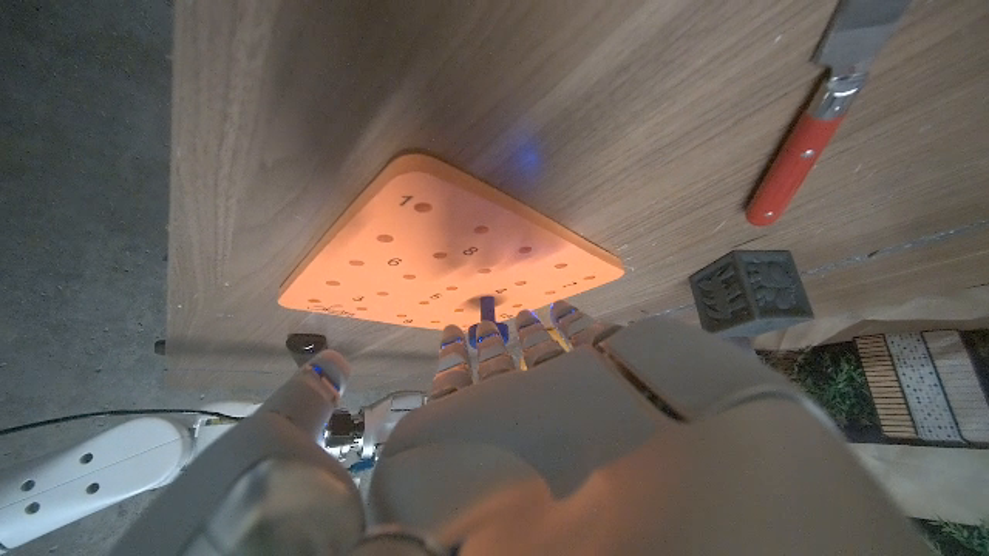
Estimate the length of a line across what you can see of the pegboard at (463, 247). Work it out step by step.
Real size ≈ 21.0 cm
Opposite edges: (331, 228), (623, 271)
Size in the image = sqrt((623 - 331)^2 + (271 - 228)^2) = 295 px
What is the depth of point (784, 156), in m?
0.165
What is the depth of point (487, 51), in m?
0.117
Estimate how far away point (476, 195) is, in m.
0.171
